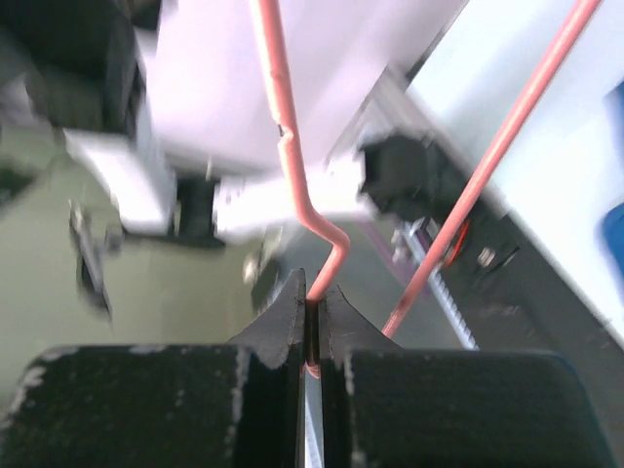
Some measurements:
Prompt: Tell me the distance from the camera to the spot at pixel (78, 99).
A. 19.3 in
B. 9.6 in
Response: B

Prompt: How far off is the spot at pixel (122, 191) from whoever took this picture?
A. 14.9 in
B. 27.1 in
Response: A

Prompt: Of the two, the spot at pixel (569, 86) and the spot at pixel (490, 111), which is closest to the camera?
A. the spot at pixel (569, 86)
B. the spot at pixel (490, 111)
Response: A

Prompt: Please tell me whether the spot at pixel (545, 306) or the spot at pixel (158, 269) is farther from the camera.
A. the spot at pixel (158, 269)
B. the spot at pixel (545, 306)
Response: A

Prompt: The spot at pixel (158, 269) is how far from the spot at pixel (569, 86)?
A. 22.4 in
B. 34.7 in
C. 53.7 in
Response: C

